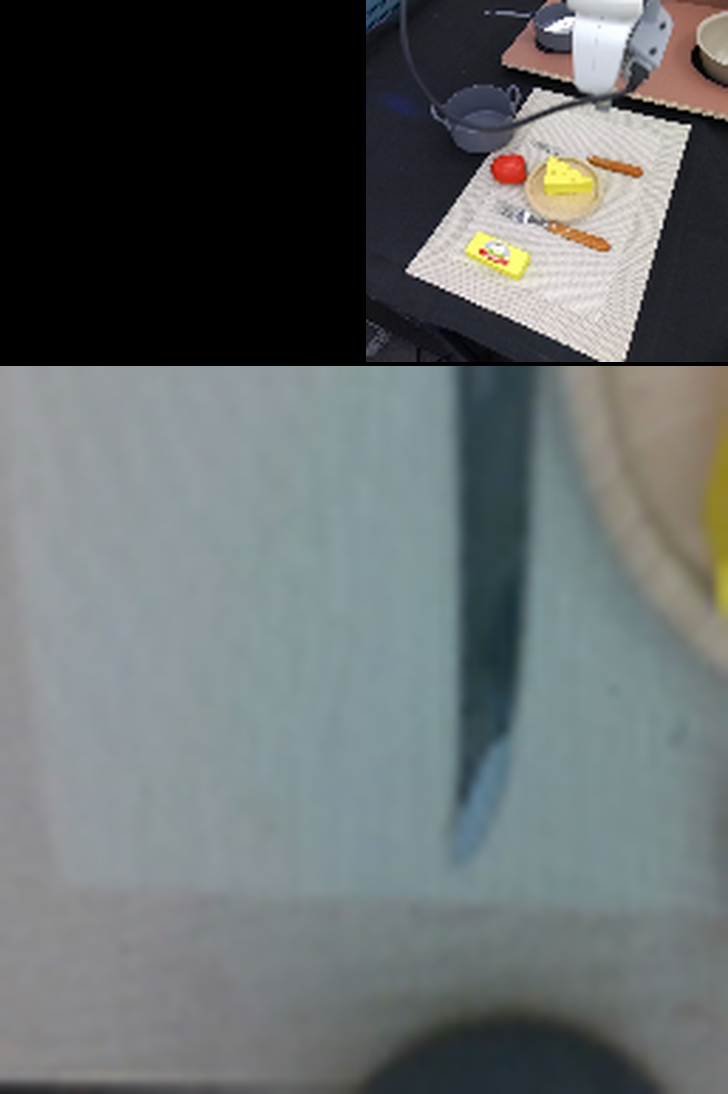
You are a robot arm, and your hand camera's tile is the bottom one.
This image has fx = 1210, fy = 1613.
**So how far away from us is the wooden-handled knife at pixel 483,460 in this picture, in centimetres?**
25.0 centimetres

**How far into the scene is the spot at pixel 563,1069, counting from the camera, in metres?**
0.287 metres

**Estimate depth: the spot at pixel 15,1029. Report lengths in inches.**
11.9 inches

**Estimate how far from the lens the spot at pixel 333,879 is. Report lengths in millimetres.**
284 millimetres

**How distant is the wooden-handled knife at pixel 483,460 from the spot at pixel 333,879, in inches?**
3.2 inches

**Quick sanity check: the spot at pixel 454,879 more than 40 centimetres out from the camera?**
no

